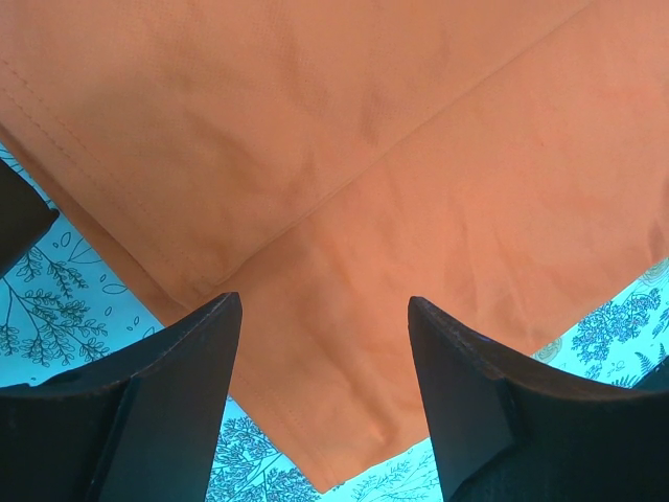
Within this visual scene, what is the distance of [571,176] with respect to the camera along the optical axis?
24.0 centimetres

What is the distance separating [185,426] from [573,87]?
245 millimetres

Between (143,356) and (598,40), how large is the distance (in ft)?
0.85

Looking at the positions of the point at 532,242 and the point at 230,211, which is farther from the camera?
the point at 532,242

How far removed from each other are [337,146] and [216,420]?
11.9 cm

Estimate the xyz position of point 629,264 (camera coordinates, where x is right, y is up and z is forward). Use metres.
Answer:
(0.208, -0.006, 0.277)

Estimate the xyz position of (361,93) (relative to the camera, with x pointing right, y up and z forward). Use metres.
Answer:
(0.015, 0.070, 0.178)

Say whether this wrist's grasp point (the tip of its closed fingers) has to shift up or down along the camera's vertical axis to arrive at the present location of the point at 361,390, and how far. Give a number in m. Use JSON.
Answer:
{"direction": "down", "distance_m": 0.058}

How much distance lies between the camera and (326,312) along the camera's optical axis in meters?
0.21

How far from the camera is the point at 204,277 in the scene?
181 millimetres

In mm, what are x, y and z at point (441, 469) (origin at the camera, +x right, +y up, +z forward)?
(31, -57, 108)

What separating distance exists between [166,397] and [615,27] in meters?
0.27

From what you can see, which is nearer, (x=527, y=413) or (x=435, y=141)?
(x=527, y=413)

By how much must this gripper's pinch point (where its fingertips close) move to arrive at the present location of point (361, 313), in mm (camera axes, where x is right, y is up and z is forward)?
(20, -13, 71)

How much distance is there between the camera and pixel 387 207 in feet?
0.68

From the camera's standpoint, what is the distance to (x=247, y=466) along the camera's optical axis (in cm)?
24.0

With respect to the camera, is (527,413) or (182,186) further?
(182,186)

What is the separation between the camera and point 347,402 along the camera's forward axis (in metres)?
0.23

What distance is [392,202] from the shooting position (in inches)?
8.17

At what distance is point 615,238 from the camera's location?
26.7cm

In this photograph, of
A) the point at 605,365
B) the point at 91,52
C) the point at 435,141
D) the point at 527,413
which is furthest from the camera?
the point at 605,365

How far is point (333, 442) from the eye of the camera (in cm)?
23.8

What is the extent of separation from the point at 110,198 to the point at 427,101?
0.14 meters

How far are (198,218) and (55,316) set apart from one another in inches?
2.97

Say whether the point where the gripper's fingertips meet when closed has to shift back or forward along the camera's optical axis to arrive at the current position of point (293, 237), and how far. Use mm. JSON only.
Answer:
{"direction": "forward", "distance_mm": 46}

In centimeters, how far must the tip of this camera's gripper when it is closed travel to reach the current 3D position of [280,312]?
6.0

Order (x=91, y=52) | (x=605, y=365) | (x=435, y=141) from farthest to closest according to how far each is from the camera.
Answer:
(x=605, y=365) → (x=435, y=141) → (x=91, y=52)
